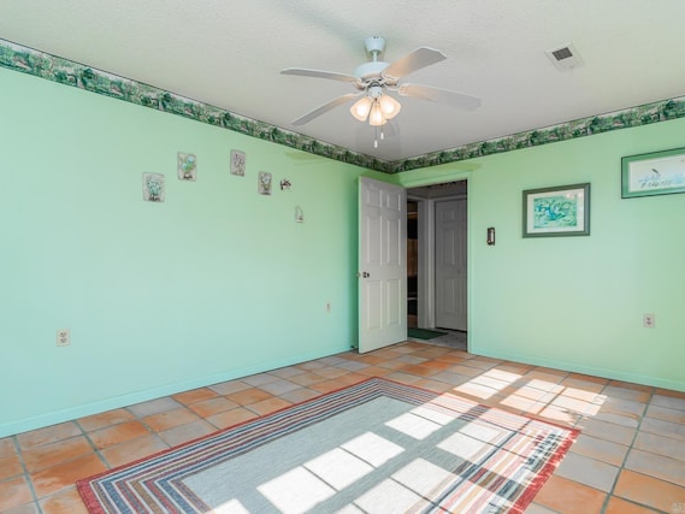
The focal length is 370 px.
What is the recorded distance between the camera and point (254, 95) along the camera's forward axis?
300 cm

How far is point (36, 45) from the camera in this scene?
91.3 inches

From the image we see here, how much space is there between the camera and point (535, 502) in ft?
5.56

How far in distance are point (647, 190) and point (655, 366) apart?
1.50m

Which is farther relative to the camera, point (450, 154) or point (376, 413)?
point (450, 154)

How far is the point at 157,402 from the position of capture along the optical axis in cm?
287

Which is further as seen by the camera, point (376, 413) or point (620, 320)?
point (620, 320)

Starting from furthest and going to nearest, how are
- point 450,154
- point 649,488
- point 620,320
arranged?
point 450,154
point 620,320
point 649,488

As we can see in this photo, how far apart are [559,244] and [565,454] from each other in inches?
86.7

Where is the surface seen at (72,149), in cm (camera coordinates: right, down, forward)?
(-184, -73, 256)

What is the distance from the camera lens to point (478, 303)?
4.27 m

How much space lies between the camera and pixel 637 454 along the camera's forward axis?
2.09 meters

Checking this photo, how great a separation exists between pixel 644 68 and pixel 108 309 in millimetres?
4108

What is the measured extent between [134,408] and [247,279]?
4.41 feet

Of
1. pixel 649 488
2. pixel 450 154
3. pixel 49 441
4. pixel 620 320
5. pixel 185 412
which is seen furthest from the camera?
pixel 450 154

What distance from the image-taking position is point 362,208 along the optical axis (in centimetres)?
436

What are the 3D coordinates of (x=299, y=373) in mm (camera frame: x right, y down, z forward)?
(-416, 1122, 3601)

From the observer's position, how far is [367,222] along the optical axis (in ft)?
14.5

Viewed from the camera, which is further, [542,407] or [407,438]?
[542,407]

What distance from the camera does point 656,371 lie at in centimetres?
320

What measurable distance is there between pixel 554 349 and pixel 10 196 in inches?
181

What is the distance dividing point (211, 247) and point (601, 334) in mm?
3626

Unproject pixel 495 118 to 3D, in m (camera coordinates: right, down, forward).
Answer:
(1.42, -1.29, 3.48)
